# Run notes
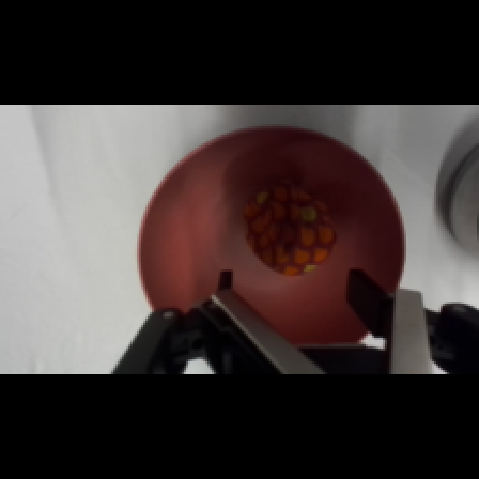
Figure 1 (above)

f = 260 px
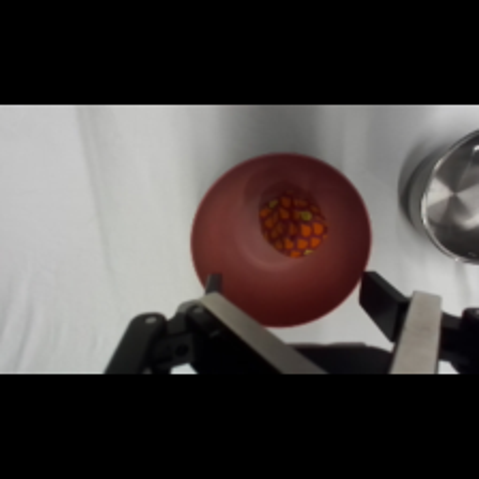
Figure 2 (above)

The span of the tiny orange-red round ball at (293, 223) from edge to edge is six centimetres.
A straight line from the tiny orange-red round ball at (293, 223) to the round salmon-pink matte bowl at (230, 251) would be eight centimetres long.
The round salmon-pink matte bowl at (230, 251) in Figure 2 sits thirty centimetres from the camera.
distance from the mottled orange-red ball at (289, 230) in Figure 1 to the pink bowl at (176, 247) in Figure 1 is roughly nine centimetres
